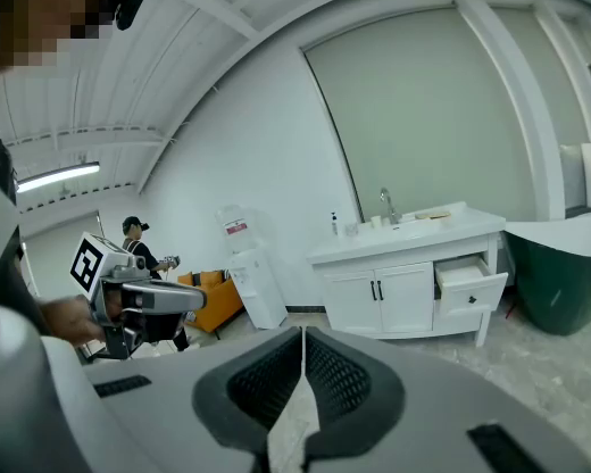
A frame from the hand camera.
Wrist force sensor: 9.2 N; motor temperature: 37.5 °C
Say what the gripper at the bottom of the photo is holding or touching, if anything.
The gripper isn't holding or touching anything.
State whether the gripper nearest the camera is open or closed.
The gripper is closed, with its fingertips together.
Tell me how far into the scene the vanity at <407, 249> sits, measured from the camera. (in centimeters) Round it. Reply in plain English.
Maybe 71 cm.
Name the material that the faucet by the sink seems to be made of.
Shiny metal
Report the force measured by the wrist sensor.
The wrist force sensor reads 9.2 N.
